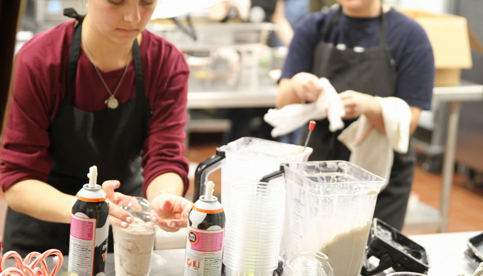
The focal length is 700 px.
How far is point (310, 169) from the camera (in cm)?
160.1
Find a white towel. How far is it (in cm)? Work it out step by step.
Location: (377, 141)
Edge pixels: (359, 166), (405, 102)
Size in pixels = sqrt((405 - 359)^2 + (166 - 102)^2) = 79 px
Physical size ≈ 23.8 cm
Depth = focal length * physical size / size in pixels = 700 * 23.8 / 79 = 210.9 cm
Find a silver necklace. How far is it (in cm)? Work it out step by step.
Location: (112, 97)
Edge pixels: (81, 35), (118, 105)
Size in pixels = sqrt((118 - 81)^2 + (105 - 35)^2) = 79 px
Physical size ≈ 19.9 cm
Depth = focal length * physical size / size in pixels = 700 * 19.9 / 79 = 176.3 cm
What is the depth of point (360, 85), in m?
2.22
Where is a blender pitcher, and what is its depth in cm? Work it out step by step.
Location: (246, 162)
Edge pixels: (195, 179), (311, 148)
Size in pixels = sqrt((311 - 195)^2 + (179 - 148)^2) = 120 px
Physical size ≈ 27.5 cm
Depth = focal length * physical size / size in pixels = 700 * 27.5 / 120 = 160.4 cm
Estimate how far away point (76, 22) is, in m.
1.76
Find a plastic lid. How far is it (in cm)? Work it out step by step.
Location: (137, 210)
Edge pixels: (126, 198), (152, 225)
Size in pixels = sqrt((152 - 126)^2 + (225 - 198)^2) = 37 px
Physical size ≈ 8.1 cm
Depth = focal length * physical size / size in pixels = 700 * 8.1 / 37 = 153.2 cm
